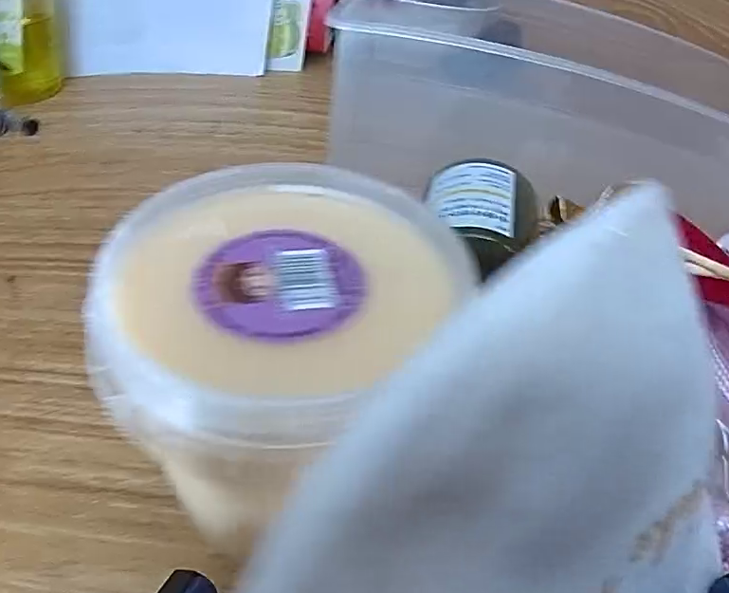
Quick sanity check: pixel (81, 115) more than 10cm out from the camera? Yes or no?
yes
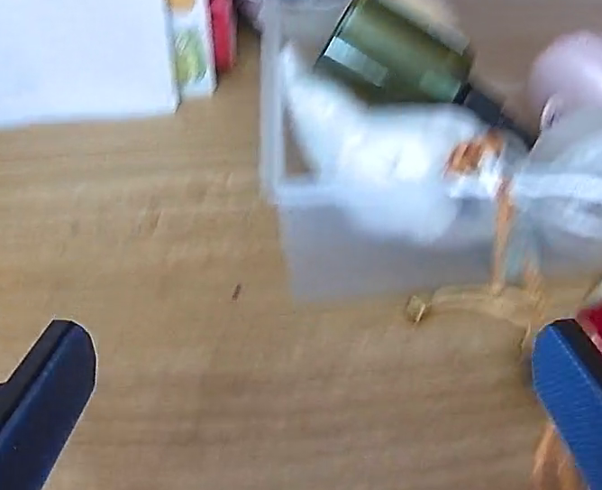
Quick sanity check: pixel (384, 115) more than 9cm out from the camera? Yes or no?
yes
